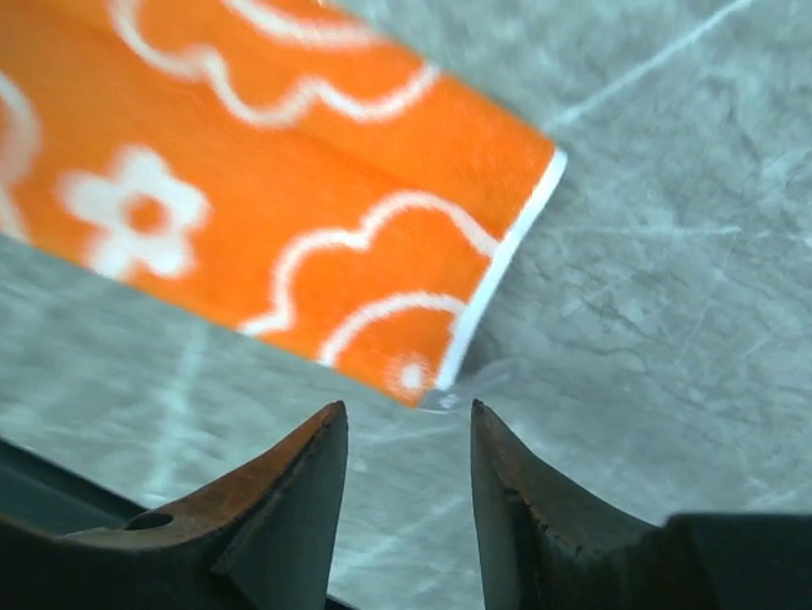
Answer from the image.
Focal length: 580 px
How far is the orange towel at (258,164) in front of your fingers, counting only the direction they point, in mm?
approx. 109 millimetres
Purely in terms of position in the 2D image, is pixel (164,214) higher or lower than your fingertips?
higher
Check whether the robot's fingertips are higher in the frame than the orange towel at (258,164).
no
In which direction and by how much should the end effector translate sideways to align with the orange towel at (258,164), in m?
left 0.06 metres
